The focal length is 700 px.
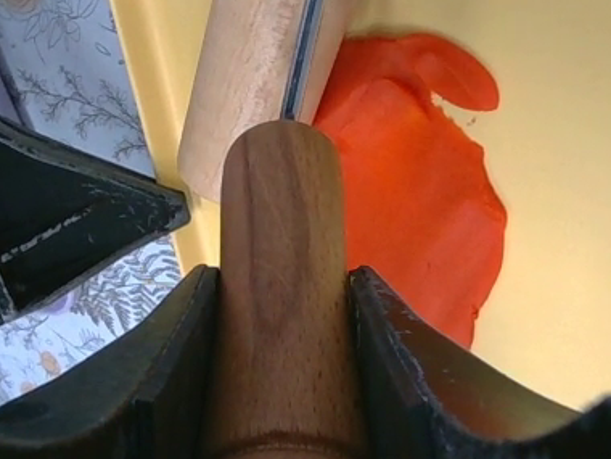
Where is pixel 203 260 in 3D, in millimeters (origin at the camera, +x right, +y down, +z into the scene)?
(-46, 13, 311)

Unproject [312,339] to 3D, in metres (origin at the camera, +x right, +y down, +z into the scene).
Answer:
(0.001, 0.018, 0.117)

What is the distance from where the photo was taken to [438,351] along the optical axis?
9.7 centimetres

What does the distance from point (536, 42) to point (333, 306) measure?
0.362 feet

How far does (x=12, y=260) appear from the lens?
243mm

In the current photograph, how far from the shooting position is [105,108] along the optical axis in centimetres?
30.5

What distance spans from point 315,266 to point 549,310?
12.6 centimetres

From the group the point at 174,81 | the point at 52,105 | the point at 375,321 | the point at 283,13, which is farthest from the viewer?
the point at 52,105

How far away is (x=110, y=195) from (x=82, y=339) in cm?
17.4

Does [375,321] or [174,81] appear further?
[174,81]

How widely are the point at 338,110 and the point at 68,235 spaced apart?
0.111 m

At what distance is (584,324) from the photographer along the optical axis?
0.222 meters

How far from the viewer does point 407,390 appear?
8.5cm

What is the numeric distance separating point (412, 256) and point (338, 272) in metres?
0.109

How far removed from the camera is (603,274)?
211mm

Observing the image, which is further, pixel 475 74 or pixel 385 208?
pixel 385 208

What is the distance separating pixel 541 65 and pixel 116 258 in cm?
16.9

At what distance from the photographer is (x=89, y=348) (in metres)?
0.406

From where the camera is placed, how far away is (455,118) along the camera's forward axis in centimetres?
21.4

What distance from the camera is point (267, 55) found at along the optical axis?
18.9 centimetres

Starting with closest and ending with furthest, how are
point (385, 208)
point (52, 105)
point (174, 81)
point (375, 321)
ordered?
point (375, 321) < point (385, 208) < point (174, 81) < point (52, 105)

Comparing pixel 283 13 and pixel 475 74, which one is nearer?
pixel 283 13

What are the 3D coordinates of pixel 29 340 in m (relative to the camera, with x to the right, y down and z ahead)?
(-0.178, 0.071, 0.446)
